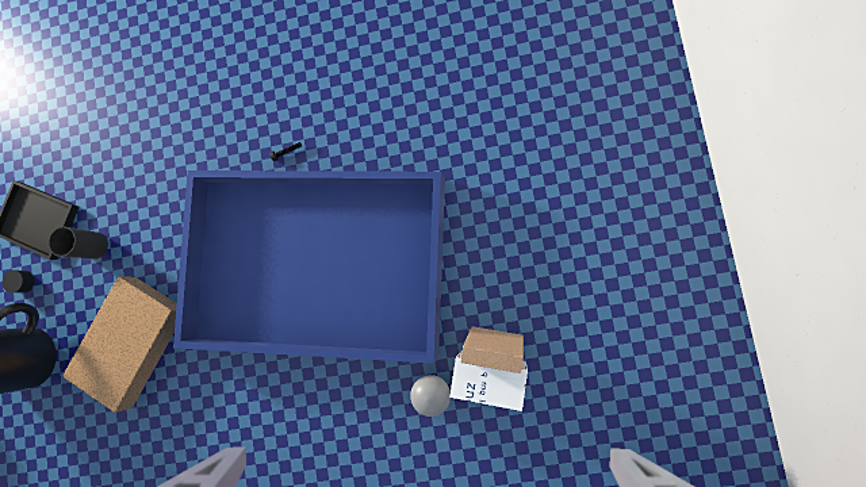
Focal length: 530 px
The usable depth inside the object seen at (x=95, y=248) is 40 millimeters.
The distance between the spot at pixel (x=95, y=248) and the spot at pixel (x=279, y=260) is 215 millimeters.
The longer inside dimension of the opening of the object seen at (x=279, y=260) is 261 millimeters.
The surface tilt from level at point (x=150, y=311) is 0°.
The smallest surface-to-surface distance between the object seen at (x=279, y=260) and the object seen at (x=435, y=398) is 14 millimeters.
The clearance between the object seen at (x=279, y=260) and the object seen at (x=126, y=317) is 10 millimeters.
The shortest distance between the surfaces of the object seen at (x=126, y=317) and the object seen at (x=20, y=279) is 110 millimeters.
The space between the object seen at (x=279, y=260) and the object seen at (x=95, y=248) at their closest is 116 millimeters.
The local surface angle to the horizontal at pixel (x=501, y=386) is 0°.
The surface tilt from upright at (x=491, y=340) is 11°.
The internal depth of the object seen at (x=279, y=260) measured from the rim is 28 millimeters.
